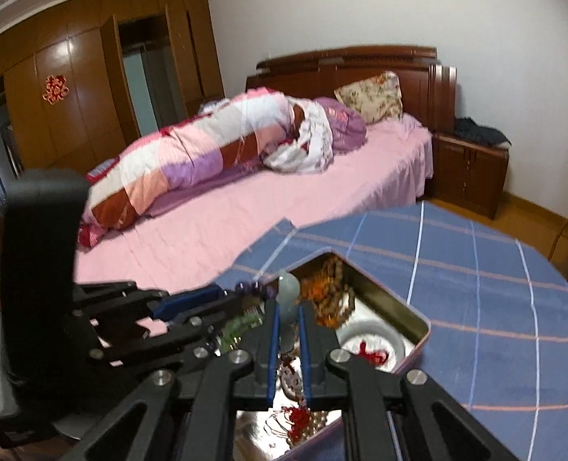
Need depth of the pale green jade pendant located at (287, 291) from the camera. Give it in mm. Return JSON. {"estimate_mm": 111}
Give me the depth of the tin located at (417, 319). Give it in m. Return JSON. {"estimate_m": 0.189}
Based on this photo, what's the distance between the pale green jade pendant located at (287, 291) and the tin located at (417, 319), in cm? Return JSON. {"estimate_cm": 14.8}
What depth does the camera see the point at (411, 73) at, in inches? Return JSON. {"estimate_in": 51.9}
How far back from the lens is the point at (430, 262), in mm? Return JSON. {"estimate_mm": 286}
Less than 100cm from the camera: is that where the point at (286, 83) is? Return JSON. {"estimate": false}
